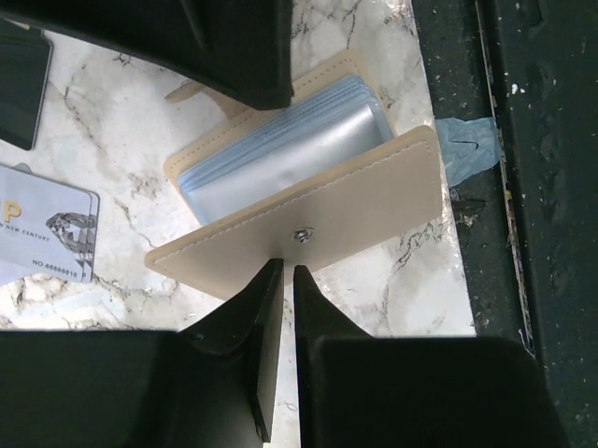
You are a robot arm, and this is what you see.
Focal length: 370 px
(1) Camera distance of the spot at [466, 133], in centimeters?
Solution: Roughly 17.8 cm
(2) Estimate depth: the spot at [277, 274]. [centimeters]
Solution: Roughly 13.1 cm
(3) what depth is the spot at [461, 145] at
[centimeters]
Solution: Roughly 18.1 cm
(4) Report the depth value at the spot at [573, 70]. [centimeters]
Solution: Roughly 15.4 cm
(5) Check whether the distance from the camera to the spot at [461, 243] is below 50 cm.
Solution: Yes
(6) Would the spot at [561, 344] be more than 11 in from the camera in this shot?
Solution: No
